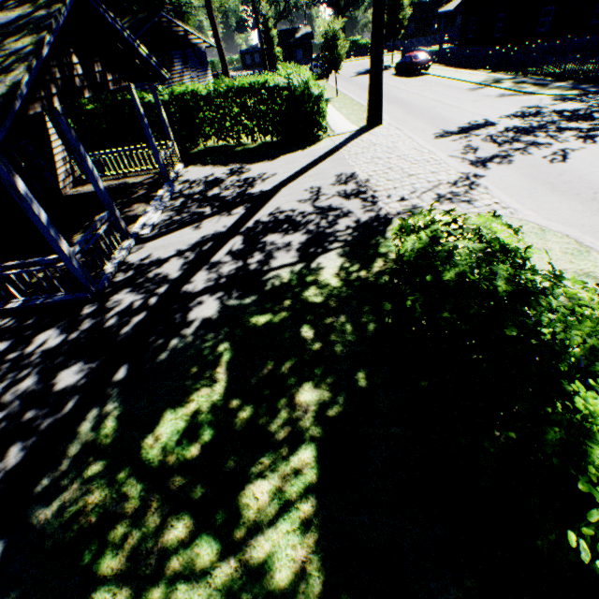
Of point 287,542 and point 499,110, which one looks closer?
point 287,542

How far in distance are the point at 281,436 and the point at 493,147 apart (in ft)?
44.3

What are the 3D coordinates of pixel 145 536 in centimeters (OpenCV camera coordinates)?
(-180, 277, 349)

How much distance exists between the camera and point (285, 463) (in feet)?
12.8

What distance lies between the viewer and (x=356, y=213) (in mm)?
8961

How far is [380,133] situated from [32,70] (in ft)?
45.3

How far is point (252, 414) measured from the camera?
450cm

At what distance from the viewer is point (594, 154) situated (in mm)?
10109

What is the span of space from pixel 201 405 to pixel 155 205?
28.9 ft

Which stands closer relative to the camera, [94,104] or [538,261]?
[538,261]

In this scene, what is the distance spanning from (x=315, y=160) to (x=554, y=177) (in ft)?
27.9

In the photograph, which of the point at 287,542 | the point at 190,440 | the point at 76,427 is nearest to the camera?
the point at 287,542

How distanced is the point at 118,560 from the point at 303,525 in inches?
83.1

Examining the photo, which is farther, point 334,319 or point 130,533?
point 334,319

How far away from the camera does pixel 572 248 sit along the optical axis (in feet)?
20.9

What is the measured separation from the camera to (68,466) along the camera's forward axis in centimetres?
423

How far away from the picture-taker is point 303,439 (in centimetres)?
412

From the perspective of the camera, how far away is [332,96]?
82.2 feet

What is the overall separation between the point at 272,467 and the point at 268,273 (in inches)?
171

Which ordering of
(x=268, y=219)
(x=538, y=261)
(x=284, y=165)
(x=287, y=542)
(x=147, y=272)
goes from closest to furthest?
1. (x=287, y=542)
2. (x=538, y=261)
3. (x=147, y=272)
4. (x=268, y=219)
5. (x=284, y=165)

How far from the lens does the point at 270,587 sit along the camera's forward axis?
120 inches

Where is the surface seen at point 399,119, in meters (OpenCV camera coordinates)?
(5.64, -10.19, 16.94)

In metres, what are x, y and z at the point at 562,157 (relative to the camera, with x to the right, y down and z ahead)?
(8.98, -4.85, 10.24)
